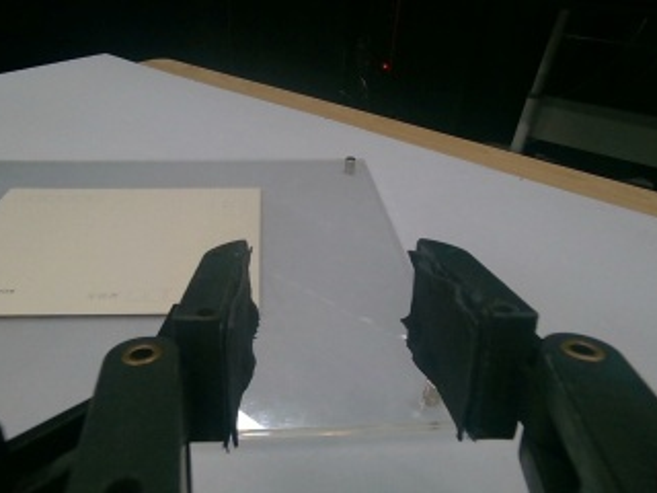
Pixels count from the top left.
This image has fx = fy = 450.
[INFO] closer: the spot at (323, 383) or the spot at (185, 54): The spot at (323, 383)
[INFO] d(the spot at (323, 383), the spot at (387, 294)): 7 centimetres
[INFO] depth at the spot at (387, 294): 26 centimetres
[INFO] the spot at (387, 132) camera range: 51 centimetres
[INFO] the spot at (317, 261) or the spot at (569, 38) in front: The spot at (317, 261)
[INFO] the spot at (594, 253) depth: 31 centimetres
